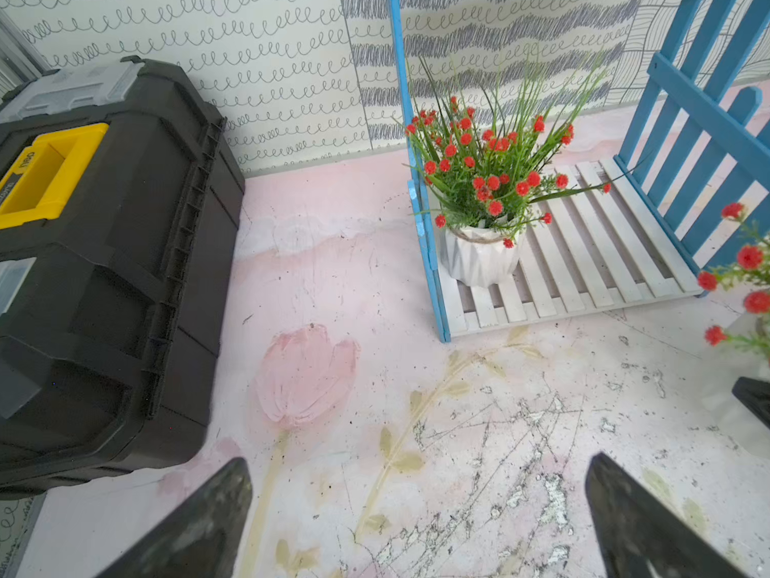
Straight-line range from the fingertips to the black-and-yellow toolbox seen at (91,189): 342mm.
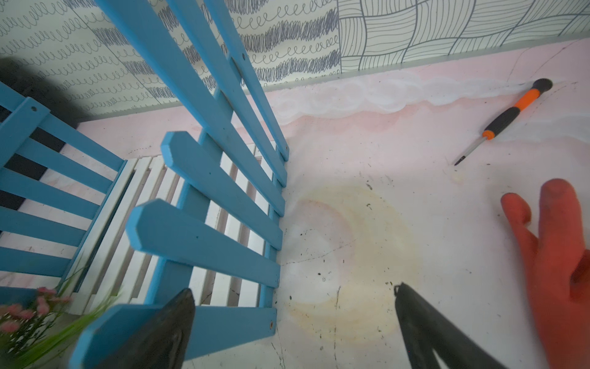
Straight-line range from the fingertips to the orange screwdriver: 295mm.
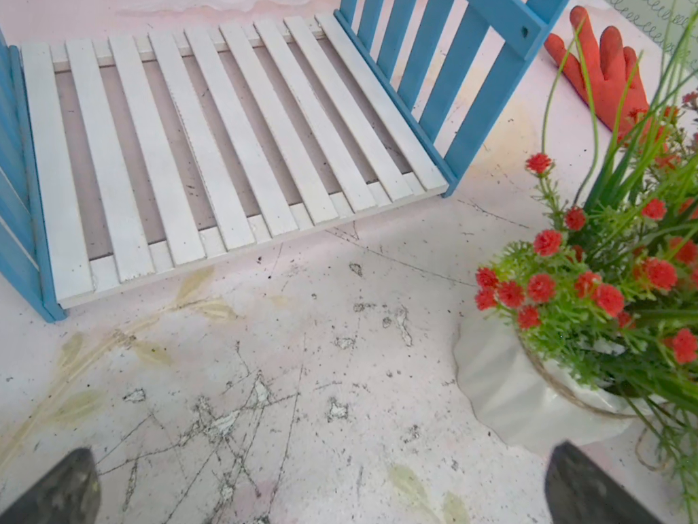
Straight-line range from the fingertips to the white pot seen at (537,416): 182mm.
